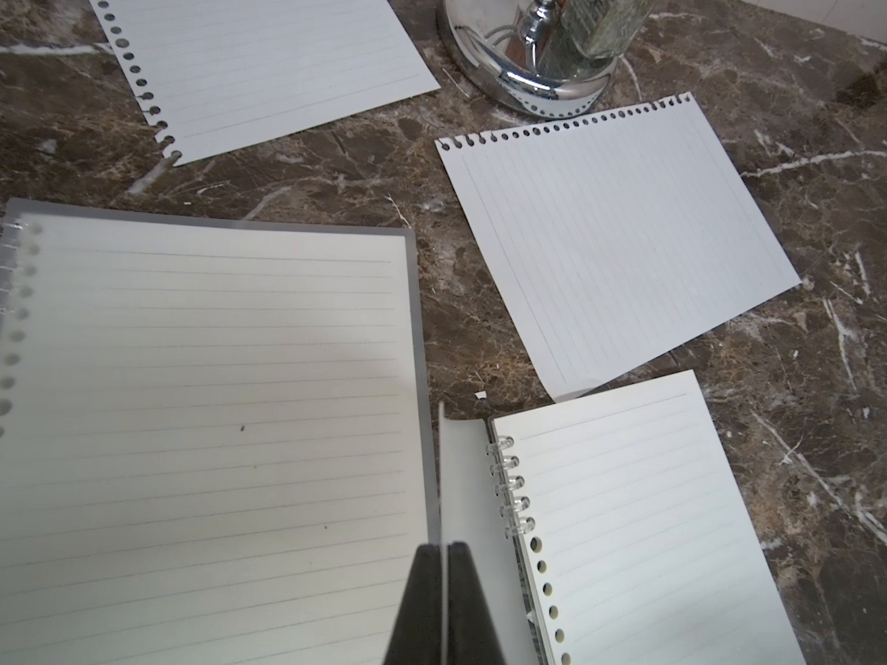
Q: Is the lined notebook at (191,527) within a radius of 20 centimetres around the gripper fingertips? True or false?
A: True.
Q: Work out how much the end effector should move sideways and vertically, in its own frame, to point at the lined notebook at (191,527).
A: Left 10.4 centimetres and down 5.0 centimetres.
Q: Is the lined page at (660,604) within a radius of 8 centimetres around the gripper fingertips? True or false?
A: False.
